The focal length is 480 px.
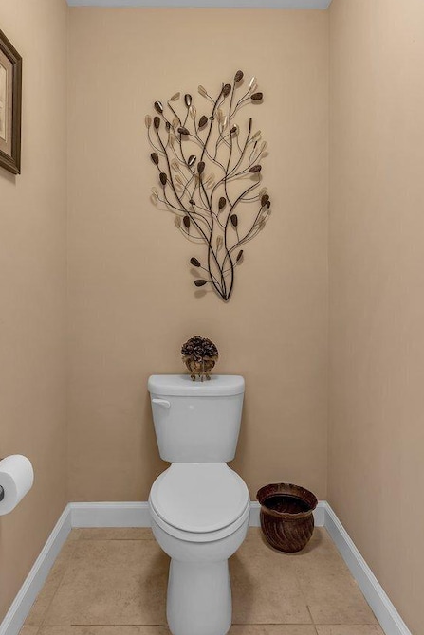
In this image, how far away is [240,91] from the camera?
6.97 feet

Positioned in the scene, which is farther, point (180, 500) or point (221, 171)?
point (221, 171)

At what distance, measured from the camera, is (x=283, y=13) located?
6.94 feet

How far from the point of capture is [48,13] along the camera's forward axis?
1811 mm

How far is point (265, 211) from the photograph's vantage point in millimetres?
2179

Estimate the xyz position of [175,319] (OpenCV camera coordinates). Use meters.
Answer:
(-0.17, 0.01, 2.20)

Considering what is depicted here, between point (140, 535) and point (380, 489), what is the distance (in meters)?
1.10

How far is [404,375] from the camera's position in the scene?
149 cm

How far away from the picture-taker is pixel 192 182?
2.14 m

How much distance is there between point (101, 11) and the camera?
2.06m

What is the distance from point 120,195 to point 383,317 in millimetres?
1246

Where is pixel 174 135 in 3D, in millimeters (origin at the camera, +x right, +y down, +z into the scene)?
(-173, -832, 2124)

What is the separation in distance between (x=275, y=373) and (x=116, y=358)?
0.74 metres

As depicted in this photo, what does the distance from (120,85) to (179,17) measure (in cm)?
41

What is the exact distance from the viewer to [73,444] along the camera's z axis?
225 centimetres

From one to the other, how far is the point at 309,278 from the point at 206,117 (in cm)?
87

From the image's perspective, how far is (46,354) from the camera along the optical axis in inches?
74.7

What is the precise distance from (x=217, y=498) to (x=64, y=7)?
2118 mm

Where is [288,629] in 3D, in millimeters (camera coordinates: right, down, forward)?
(248, 1014, 1641)

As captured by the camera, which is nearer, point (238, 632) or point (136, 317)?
point (238, 632)

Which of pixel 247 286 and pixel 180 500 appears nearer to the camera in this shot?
pixel 180 500
